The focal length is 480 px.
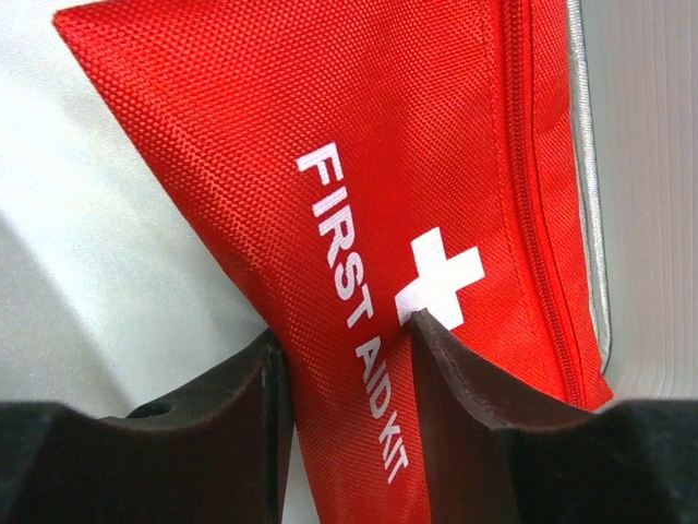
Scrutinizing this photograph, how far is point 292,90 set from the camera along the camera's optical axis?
10.4 centimetres

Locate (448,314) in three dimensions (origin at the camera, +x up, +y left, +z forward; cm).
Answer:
(-1.7, -3.2, 15.0)

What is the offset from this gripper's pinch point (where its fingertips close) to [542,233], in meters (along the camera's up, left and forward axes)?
(0.027, -0.063, 0.008)

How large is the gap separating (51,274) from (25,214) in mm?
16

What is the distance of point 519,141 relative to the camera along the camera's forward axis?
14.4 centimetres

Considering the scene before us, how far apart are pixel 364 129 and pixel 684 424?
9.9 cm

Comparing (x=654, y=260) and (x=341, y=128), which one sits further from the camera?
(x=654, y=260)

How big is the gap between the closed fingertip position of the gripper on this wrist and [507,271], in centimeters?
5.4

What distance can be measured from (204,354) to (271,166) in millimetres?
67

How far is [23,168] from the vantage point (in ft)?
0.371

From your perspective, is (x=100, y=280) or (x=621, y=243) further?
(x=621, y=243)

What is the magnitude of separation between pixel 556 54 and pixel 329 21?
7.6 cm

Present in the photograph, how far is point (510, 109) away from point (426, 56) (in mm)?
32

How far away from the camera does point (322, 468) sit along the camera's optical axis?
14.1cm

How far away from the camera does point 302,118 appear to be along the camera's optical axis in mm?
107

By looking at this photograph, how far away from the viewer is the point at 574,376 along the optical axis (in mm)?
179

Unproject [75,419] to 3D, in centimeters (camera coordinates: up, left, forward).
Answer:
(-1.3, 2.2, 3.8)

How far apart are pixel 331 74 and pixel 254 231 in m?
0.040

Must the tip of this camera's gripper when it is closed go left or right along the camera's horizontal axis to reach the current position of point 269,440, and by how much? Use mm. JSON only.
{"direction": "left", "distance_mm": 18}

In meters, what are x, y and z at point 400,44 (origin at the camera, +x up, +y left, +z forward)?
(0.055, -0.013, 0.121)

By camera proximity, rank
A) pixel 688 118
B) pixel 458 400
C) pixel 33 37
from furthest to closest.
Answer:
pixel 688 118 → pixel 33 37 → pixel 458 400

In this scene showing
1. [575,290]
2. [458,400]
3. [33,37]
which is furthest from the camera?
[575,290]

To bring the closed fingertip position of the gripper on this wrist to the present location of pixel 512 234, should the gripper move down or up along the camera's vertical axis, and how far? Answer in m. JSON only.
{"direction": "up", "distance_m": 0.027}

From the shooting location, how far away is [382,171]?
0.412 feet

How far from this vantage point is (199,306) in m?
0.138

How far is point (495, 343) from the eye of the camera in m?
0.161

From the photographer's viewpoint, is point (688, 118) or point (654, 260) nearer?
point (688, 118)
